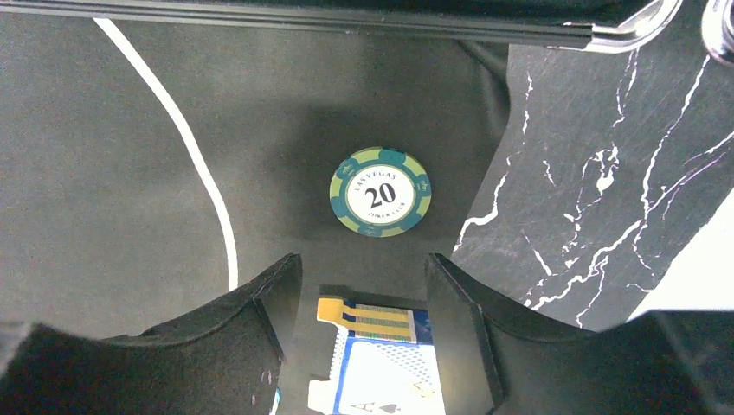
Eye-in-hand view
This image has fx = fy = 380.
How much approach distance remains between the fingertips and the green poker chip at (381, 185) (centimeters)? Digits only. 2.1
